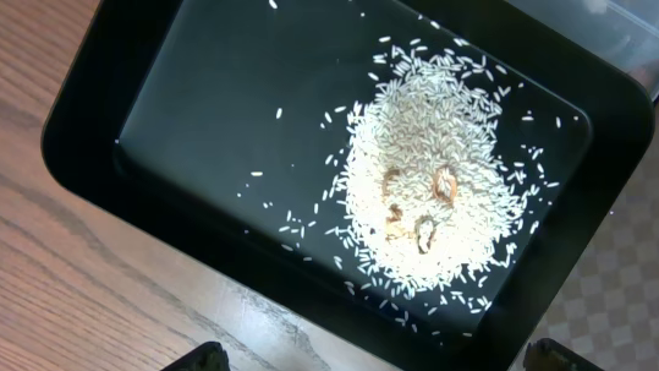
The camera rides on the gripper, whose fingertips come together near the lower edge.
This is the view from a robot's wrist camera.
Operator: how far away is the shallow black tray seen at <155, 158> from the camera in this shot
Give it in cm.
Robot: 24.0 centimetres.
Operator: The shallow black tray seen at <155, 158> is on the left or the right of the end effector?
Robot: Left.
